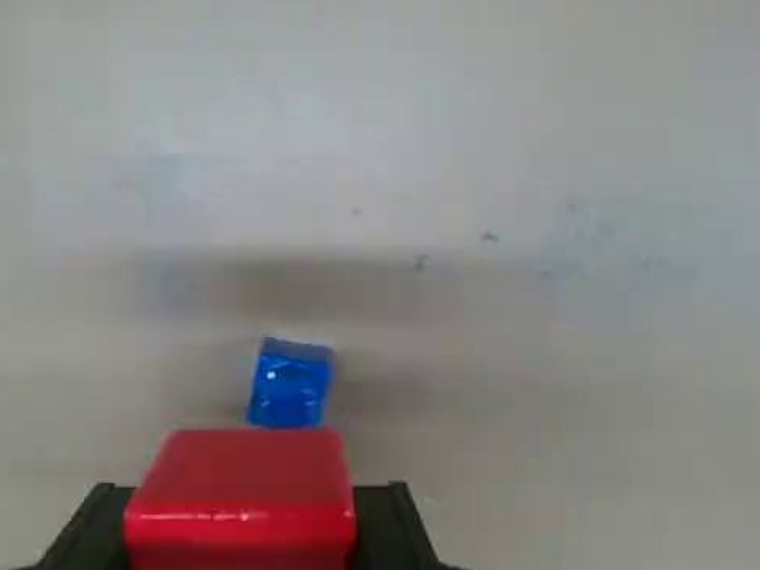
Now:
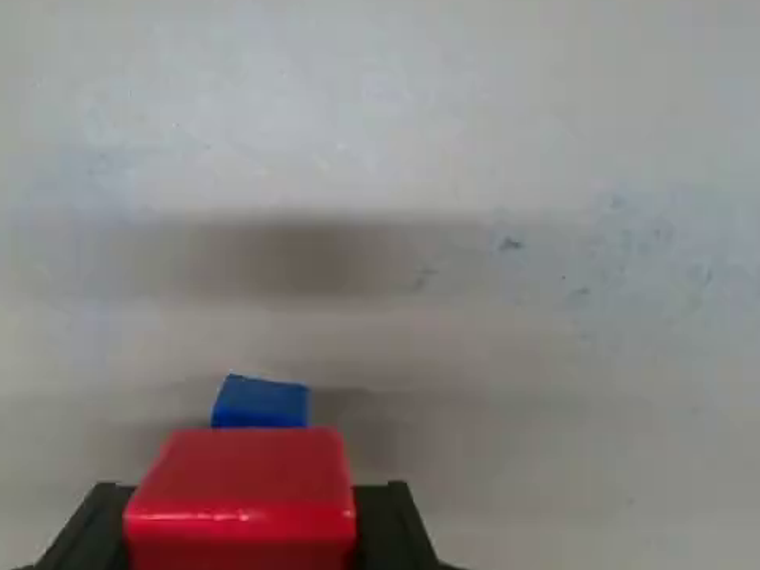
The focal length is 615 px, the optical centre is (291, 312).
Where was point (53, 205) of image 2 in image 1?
[137, 196]
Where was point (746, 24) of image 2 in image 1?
[667, 74]
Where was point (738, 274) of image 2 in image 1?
[666, 263]
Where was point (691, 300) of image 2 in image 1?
[630, 282]
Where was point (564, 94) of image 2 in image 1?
[533, 121]
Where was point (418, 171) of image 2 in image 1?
[421, 177]
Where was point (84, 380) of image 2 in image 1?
[154, 336]
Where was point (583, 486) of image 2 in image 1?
[547, 431]
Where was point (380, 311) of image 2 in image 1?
[390, 285]
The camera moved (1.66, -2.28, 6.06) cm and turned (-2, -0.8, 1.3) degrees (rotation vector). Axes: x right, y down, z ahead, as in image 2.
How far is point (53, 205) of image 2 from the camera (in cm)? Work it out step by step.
Match in image 1: (137, 196)
Lens distortion: small
Without the rotation = (137, 196) rotated by (2, 0.8, -1.3) degrees = (142, 178)
Disparity in x = 142 - 53 = 89 px
Pixels from centre = 142 - 291 = -149 px
Depth = (focal length * move right - pixels from centre * move ahead) / disparity = (615 * 1.66 - (-149) * 6.06) / 89 = (1020.9 - (-902.94)) / 89 = 1923.84 / 89 = 21.6 cm
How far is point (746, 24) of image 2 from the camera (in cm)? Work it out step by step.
Match in image 1: (667, 74)
Lens distortion: small
Without the rotation = (667, 74) rotated by (2, 0.8, -1.3) degrees = (679, 38)
Disparity in x = 679 - 746 = -67 px
Pixels from centre = 679 - 291 = 388 px
Depth = (focal length * move right - pixels from centre * move ahead) / disparity = (615 * 1.66 - 388 * 6.06) / (-67) = (1020.9 - 2351.28) / (-67) = -1330.38 / (-67) = 19.9 cm
